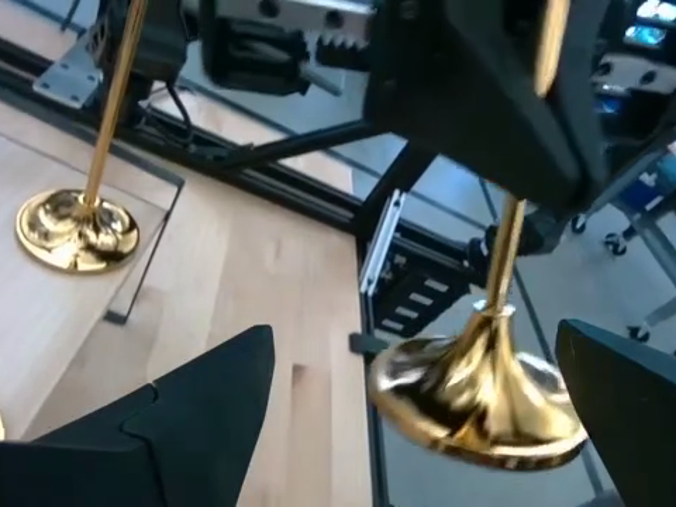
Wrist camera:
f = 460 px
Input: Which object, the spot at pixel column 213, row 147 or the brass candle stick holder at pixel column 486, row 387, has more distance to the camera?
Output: spot at pixel column 213, row 147
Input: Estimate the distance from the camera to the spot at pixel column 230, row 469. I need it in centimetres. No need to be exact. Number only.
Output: 8
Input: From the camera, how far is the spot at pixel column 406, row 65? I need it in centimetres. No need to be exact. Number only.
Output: 15
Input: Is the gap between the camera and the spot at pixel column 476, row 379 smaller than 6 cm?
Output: No
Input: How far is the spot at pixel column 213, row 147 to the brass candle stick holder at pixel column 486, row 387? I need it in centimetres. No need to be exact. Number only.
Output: 62
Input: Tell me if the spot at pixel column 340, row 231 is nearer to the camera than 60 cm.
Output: No
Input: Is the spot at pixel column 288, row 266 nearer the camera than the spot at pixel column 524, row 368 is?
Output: No
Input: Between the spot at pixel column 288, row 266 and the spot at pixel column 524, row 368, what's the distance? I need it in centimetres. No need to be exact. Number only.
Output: 49
